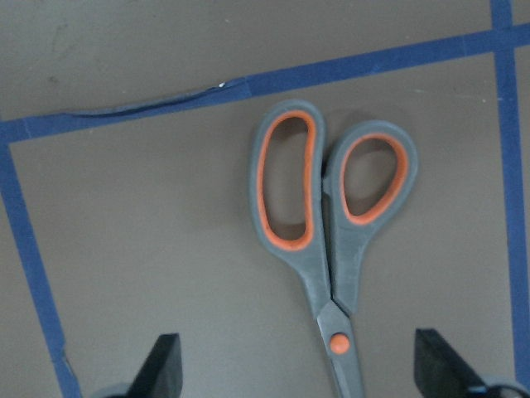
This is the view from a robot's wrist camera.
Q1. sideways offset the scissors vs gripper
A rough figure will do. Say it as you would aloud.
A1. Two centimetres to the right.

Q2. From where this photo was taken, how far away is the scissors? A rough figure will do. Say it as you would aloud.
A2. Nineteen centimetres.

